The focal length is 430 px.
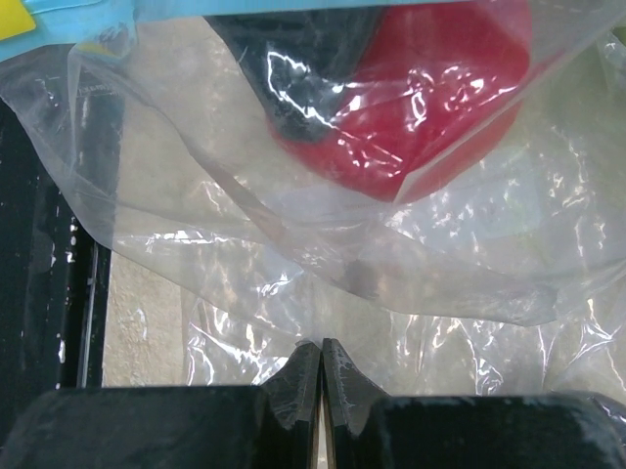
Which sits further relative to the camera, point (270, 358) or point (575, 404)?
point (270, 358)

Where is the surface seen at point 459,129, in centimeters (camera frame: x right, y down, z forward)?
(4.0, -2.8, 11.3)

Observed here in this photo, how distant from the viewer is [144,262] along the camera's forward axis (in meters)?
0.198

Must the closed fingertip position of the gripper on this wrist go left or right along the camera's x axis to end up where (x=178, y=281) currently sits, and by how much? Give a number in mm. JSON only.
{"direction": "left", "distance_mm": 64}

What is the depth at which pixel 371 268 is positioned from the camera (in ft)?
0.620

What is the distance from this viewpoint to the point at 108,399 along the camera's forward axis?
0.034 meters

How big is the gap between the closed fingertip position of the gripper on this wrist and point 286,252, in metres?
0.057

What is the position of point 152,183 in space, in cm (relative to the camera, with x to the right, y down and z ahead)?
(-7.5, -2.4, 20.0)

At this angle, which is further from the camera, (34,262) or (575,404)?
(34,262)

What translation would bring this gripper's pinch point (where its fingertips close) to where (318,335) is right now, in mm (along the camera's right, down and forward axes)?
(-1, 7, 43)

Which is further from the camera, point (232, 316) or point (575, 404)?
point (232, 316)

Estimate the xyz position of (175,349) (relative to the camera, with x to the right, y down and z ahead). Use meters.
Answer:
(-0.062, 0.052, 0.194)

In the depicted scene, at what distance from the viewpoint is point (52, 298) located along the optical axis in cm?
19.8

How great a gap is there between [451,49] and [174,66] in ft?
0.454

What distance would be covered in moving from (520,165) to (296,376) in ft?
0.485

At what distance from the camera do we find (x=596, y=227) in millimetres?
183

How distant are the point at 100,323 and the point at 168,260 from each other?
0.143 ft

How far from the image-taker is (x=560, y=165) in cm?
18.9

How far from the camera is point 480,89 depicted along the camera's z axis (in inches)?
4.39

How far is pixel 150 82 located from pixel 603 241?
0.218 m

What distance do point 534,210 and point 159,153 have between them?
17.4 cm

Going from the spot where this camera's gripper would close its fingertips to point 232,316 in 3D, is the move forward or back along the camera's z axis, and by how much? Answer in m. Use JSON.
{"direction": "forward", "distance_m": 0.045}

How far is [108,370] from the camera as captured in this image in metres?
0.197

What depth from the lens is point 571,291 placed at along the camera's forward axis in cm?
18.2
